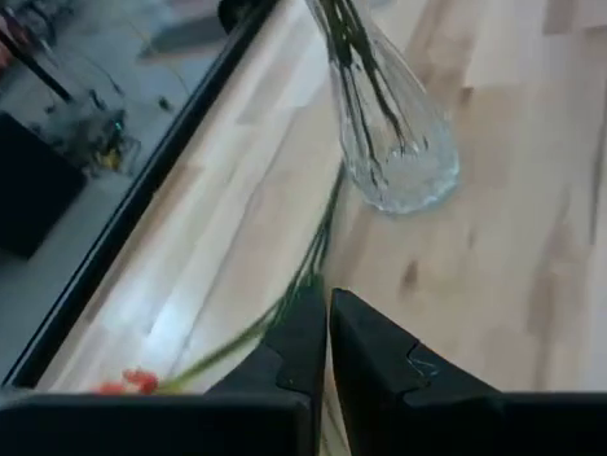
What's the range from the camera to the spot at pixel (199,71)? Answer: 261.8 centimeters
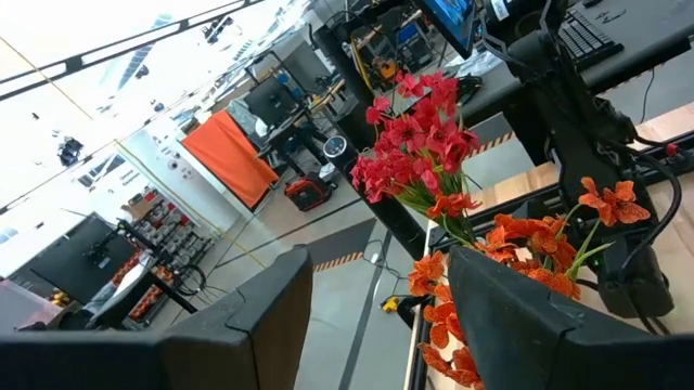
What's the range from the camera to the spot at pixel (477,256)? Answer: 9.6 centimeters
